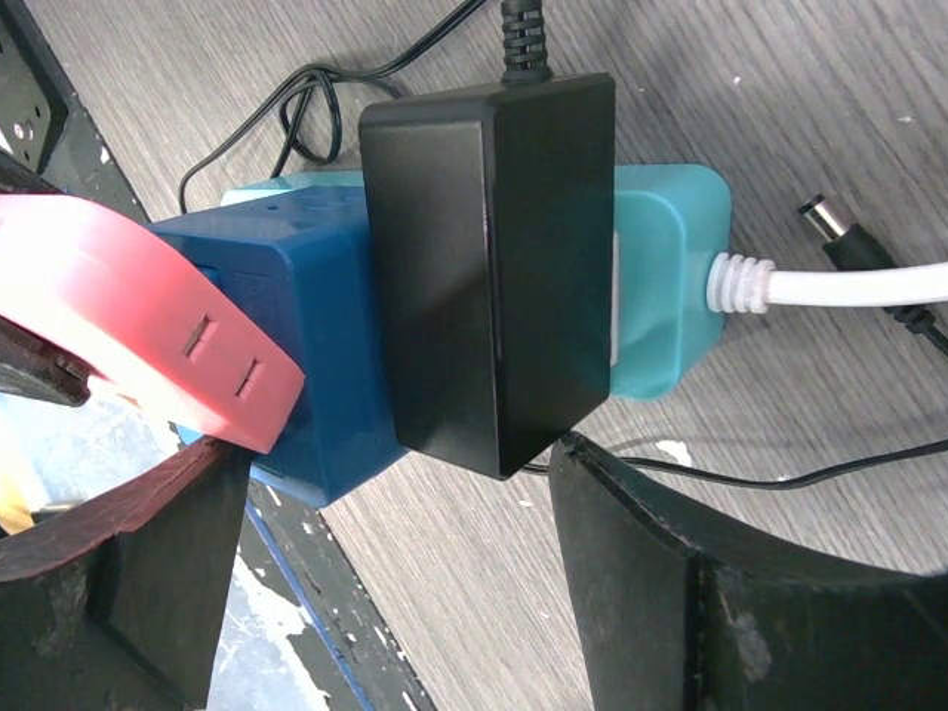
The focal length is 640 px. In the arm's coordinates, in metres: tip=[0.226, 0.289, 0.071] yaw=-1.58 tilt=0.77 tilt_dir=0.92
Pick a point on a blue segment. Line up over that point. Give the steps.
Blue segment: pixel (299, 296)
Spot straight below the gripper: (401, 441)
Gap right in the image ~ -0.004 m
Gap up in the image ~ 0.041 m
Image right, in the arm's axes = (cos(yaw), sin(yaw)) = (cos(-1.58), sin(-1.58)) = (-0.009, -1.000)
Image up, in the arm's axes = (-sin(yaw), cos(yaw)) = (1.000, -0.009)
Move = gap right * image right + gap up * image up = -0.004 * (-0.009, -1.000) + 0.041 * (1.000, -0.009) = (0.041, 0.004) m
Target = tip + move = (0.226, 0.289) + (0.041, 0.004) = (0.267, 0.293) m
Length of the move = sqrt(0.041**2 + 0.004**2) = 0.041 m
Lined up before the move (within 0.02 m)? 0.041 >= 0.02, so no
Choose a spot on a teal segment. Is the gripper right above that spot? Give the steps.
Teal segment: pixel (670, 283)
Spot straight below the gripper: (401, 441)
Gap right in the image ~ 0.046 m
Gap up in the image ~ 0.040 m
Image right, in the arm's axes = (cos(yaw), sin(yaw)) = (cos(-1.58), sin(-1.58)) = (-0.009, -1.000)
Image up, in the arm's axes = (-sin(yaw), cos(yaw)) = (1.000, -0.009)
Move = gap right * image right + gap up * image up = 0.046 * (-0.009, -1.000) + 0.040 * (1.000, -0.009) = (0.040, -0.046) m
Target = tip + move = (0.226, 0.289) + (0.040, -0.046) = (0.266, 0.243) m
Length of the move = sqrt(0.040**2 + (-0.046)**2) = 0.061 m
Lined up (within 0.02 m)? 0.061 >= 0.02, so no
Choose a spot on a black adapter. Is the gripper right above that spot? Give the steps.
Black adapter: pixel (491, 267)
Spot straight below the gripper: (401, 441)
Gap right in the image ~ 0.027 m
Gap up in the image ~ 0.049 m
Image right, in the arm's axes = (cos(yaw), sin(yaw)) = (cos(-1.58), sin(-1.58)) = (-0.009, -1.000)
Image up, in the arm's axes = (-sin(yaw), cos(yaw)) = (1.000, -0.009)
Move = gap right * image right + gap up * image up = 0.027 * (-0.009, -1.000) + 0.049 * (1.000, -0.009) = (0.049, -0.027) m
Target = tip + move = (0.226, 0.289) + (0.049, -0.027) = (0.275, 0.262) m
Length of the move = sqrt(0.049**2 + (-0.027)**2) = 0.056 m
Lined up (within 0.02 m)? 0.056 >= 0.02, so no
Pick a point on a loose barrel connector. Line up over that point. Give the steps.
Loose barrel connector: pixel (831, 228)
Spot straight below the gripper: (401, 441)
Gap right in the image ~ 0.069 m
Gap up in the image ~ 0.049 m
Image right, in the arm's axes = (cos(yaw), sin(yaw)) = (cos(-1.58), sin(-1.58)) = (-0.009, -1.000)
Image up, in the arm's axes = (-sin(yaw), cos(yaw)) = (1.000, -0.009)
Move = gap right * image right + gap up * image up = 0.069 * (-0.009, -1.000) + 0.049 * (1.000, -0.009) = (0.048, -0.069) m
Target = tip + move = (0.226, 0.289) + (0.048, -0.069) = (0.274, 0.220) m
Length of the move = sqrt(0.048**2 + (-0.069)**2) = 0.084 m
Lined up before the move (within 0.02 m)? 0.084 >= 0.02, so no
